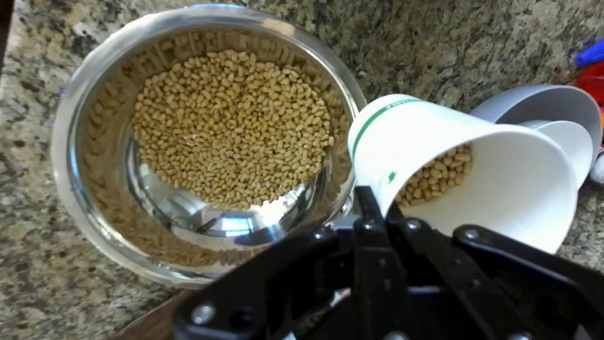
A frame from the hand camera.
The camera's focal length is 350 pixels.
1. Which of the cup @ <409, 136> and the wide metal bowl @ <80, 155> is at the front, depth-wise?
cup
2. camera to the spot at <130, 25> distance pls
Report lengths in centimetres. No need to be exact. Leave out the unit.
23
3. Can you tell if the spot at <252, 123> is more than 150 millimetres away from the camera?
Yes.
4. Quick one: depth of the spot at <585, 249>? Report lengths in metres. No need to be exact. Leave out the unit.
0.44
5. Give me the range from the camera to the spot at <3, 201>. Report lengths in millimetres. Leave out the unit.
321
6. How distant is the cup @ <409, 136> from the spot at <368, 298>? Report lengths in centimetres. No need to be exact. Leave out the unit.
9
